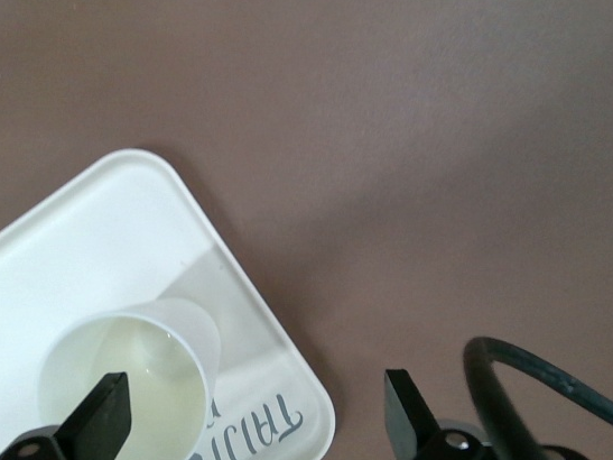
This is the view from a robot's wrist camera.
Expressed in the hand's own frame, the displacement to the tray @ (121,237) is 8.9 cm left, 3.7 cm up and 10.8 cm forward.
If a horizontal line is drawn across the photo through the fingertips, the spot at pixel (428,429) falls below it.
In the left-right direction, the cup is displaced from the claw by 5.4 cm left.
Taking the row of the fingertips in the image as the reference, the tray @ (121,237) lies above it.
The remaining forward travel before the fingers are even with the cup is 8.4 cm.
